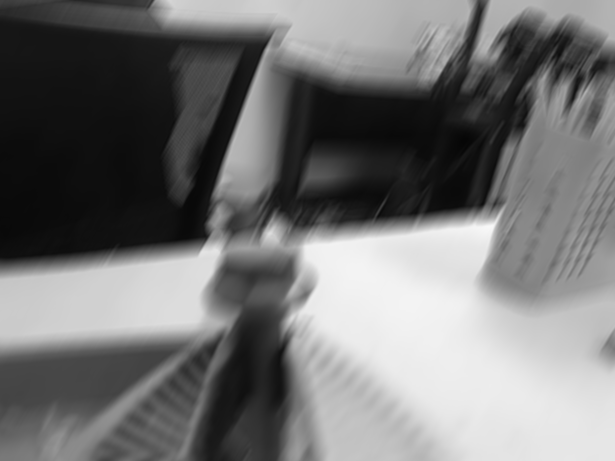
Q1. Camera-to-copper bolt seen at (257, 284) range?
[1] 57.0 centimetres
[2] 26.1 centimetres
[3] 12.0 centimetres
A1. [3] 12.0 centimetres

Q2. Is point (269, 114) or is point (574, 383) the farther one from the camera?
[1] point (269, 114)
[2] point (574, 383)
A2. [1] point (269, 114)

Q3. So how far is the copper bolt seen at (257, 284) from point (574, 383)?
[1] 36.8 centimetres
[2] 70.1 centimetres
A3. [1] 36.8 centimetres

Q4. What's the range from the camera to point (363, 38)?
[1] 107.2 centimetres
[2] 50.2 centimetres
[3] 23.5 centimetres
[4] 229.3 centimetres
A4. [4] 229.3 centimetres

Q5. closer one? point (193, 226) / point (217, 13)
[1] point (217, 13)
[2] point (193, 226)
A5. [2] point (193, 226)

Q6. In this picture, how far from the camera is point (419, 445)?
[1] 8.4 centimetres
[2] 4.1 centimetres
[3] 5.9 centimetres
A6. [1] 8.4 centimetres

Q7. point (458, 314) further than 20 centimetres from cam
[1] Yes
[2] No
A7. [1] Yes

